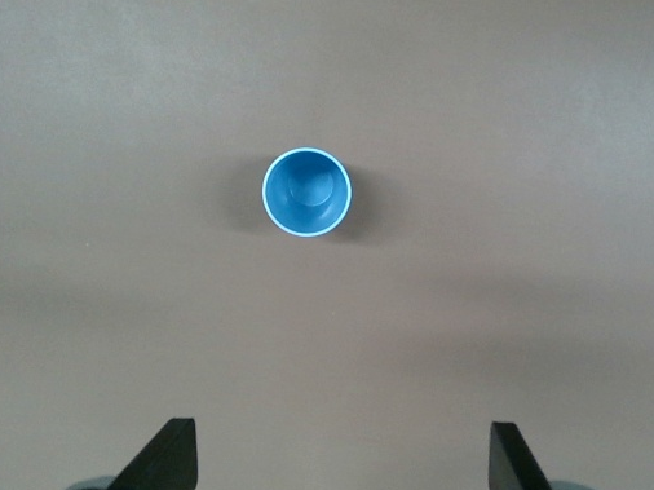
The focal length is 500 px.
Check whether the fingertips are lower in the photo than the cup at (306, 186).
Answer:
Yes.
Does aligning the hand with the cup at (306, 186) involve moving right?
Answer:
No.
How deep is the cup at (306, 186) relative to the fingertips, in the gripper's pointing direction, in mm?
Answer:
391mm.
